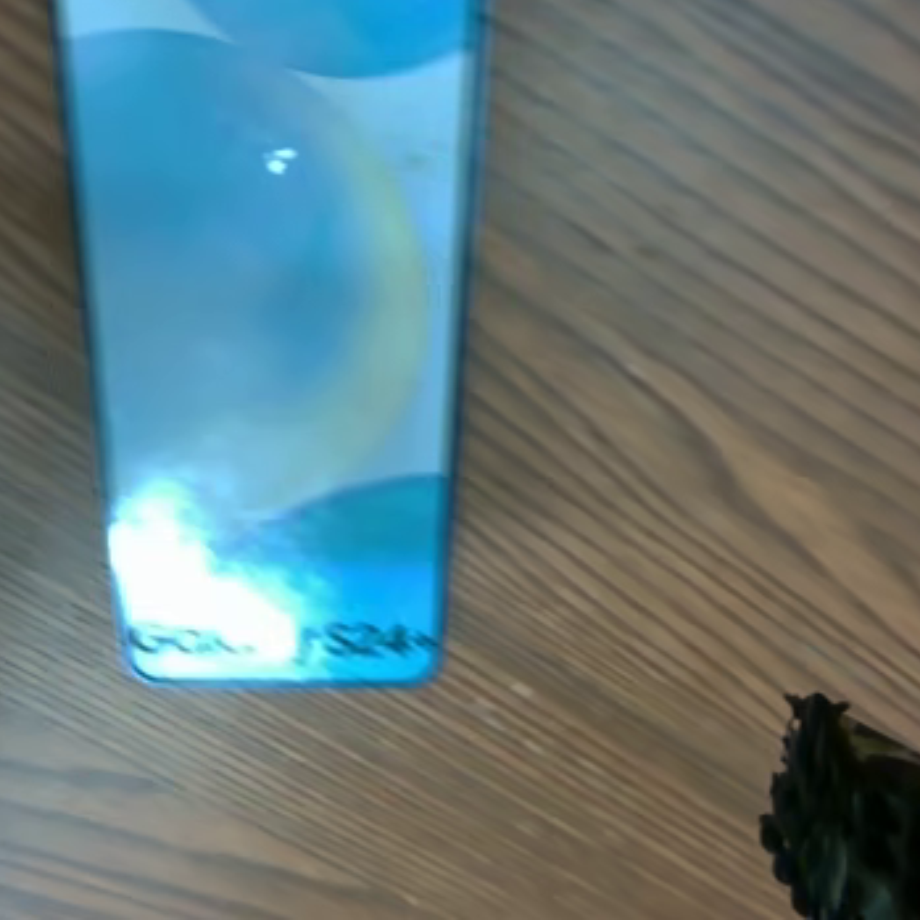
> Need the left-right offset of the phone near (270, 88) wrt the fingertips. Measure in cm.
2 centimetres to the left, more or less.
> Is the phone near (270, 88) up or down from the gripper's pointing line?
Shift up.
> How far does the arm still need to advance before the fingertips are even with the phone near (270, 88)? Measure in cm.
About 10 centimetres along the axis.
